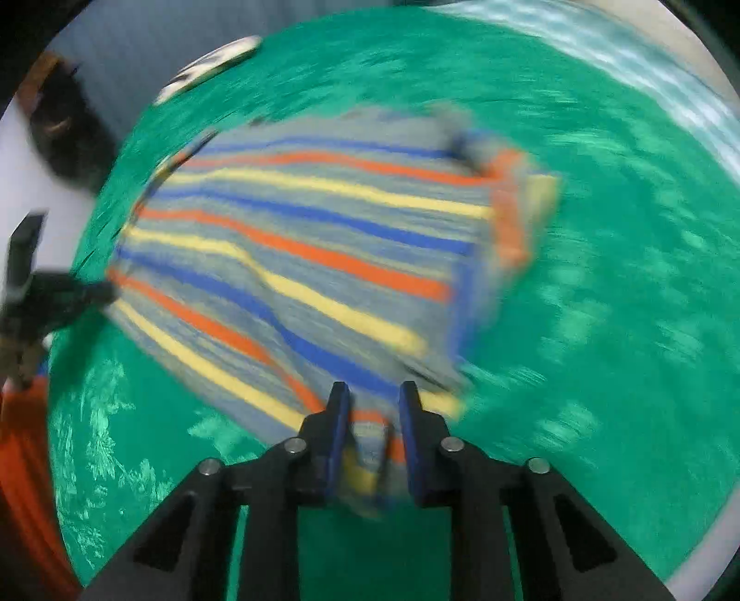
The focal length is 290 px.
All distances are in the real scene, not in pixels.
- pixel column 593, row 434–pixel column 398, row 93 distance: 376 mm
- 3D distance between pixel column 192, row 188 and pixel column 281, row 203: 147 mm
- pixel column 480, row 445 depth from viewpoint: 111 mm
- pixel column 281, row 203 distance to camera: 201 mm
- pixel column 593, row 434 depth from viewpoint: 100 mm
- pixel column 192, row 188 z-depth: 245 mm
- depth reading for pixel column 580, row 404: 108 mm
